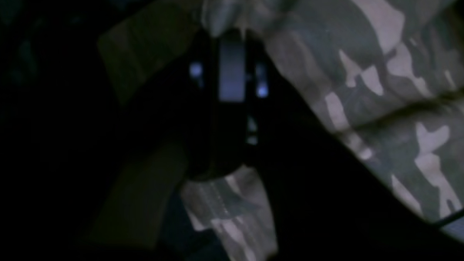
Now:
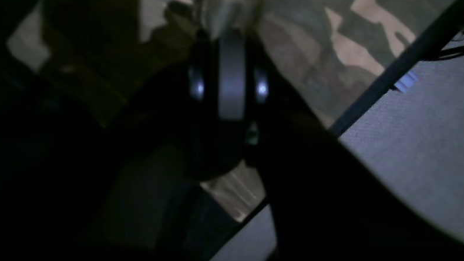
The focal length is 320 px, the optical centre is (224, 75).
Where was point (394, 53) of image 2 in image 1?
[439, 216]
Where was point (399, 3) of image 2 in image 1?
[457, 178]
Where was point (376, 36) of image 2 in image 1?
[430, 198]
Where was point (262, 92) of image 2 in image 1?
on the gripper
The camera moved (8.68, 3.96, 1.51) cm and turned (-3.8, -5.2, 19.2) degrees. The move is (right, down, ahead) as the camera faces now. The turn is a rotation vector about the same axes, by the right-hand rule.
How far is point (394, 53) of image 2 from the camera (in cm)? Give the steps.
In image 1: (439, 216)
Lens distortion: small
Without the rotation = (439, 216) rotated by (3.8, 5.2, -19.2) degrees = (513, 114)
Parallax in x = 513 - 394 = 119 px
Pixels from centre = 513 - 224 = 289 px
Depth = (focal length · move right - pixels from centre · move ahead) / parallax = (320 · 8.68 - 289 · 1.51) / 119 = (2777.6 - 436.39) / 119 = 2341.21 / 119 = 19.7 cm
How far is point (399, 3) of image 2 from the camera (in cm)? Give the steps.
In image 1: (457, 178)
Lens distortion: small
Without the rotation = (457, 178) rotated by (3.8, 5.2, -19.2) degrees = (521, 70)
Parallax in x = 521 - 399 = 122 px
Pixels from centre = 521 - 224 = 297 px
Depth = (focal length · move right - pixels from centre · move ahead) / parallax = (320 · 8.68 - 297 · 1.51) / 122 = (2777.6 - 448.47) / 122 = 2329.13 / 122 = 19.1 cm
